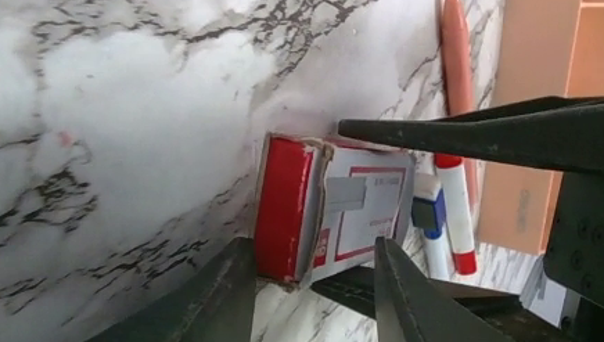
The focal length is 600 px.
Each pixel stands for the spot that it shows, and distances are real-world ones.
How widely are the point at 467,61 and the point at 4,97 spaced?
21.2cm

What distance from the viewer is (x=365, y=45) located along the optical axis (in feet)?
0.632

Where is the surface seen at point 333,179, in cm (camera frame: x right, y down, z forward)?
(0.9, 0.2, 15.9)

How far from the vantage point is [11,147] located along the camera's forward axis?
0.306ft

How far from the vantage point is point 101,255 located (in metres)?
0.113

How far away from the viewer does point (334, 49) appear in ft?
0.576

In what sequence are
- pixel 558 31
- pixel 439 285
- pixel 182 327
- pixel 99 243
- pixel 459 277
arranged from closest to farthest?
1. pixel 182 327
2. pixel 99 243
3. pixel 439 285
4. pixel 558 31
5. pixel 459 277

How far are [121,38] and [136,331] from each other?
0.051 m

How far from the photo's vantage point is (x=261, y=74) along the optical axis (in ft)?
0.480

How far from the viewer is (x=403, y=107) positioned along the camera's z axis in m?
0.234

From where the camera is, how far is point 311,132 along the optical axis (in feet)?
0.568

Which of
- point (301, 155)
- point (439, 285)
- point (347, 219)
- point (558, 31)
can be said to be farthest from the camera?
point (558, 31)

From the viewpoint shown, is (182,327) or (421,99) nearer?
(182,327)

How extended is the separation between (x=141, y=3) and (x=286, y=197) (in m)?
0.061

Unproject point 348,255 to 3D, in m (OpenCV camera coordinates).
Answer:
(0.014, 0.025, 0.177)

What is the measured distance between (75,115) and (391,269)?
2.51 inches

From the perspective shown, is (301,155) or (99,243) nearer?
(99,243)

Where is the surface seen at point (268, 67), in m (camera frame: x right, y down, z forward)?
(-0.008, -0.025, 0.148)

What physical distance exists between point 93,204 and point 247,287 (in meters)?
0.041

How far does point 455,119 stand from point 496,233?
9.12 inches

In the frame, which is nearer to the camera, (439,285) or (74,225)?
(74,225)

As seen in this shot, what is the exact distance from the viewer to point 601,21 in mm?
371

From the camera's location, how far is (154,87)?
0.382 ft
